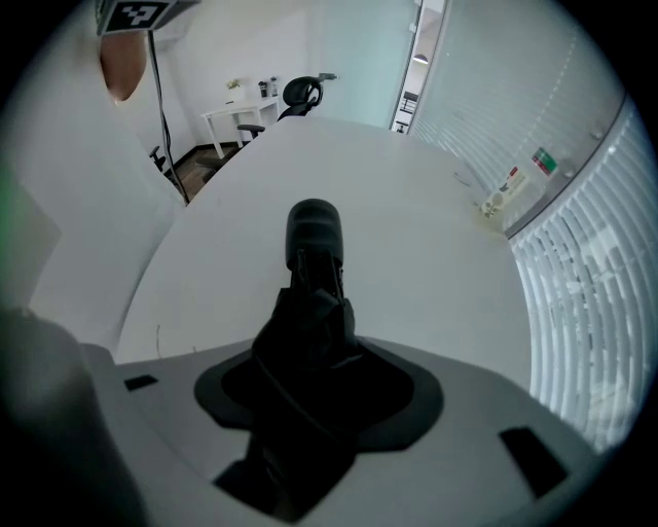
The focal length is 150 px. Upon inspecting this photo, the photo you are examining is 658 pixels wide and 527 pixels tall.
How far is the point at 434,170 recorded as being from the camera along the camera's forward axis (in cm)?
26.9

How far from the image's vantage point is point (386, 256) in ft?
0.523

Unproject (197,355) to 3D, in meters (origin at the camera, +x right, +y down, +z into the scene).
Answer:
(-0.135, 0.096, 0.118)

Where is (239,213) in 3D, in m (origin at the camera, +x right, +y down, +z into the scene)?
(-0.112, -0.062, 0.175)

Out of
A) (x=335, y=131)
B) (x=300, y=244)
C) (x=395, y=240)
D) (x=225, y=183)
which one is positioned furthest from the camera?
(x=335, y=131)

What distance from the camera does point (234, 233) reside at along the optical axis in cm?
16.2

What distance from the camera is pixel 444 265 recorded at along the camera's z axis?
0.525 ft

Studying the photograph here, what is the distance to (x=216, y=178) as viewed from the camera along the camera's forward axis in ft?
0.693

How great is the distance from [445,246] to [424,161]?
0.808 ft

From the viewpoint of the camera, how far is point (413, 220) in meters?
0.188

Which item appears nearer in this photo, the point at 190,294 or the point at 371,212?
the point at 190,294

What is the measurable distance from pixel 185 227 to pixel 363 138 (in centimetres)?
39.4

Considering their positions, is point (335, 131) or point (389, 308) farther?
point (335, 131)

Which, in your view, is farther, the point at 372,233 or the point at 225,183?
the point at 225,183

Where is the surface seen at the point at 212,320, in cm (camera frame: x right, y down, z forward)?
(-10.6, 5.3, 11.8)

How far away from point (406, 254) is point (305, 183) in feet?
0.539

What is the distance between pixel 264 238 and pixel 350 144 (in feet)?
0.907

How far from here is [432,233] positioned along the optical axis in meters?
0.181

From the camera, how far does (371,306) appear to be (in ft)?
0.442

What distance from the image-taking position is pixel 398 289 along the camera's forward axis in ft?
0.470

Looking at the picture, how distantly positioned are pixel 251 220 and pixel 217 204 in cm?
7.1

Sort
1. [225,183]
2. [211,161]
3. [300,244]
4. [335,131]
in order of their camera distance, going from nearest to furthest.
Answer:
[300,244], [225,183], [335,131], [211,161]

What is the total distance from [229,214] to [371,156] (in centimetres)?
26.6
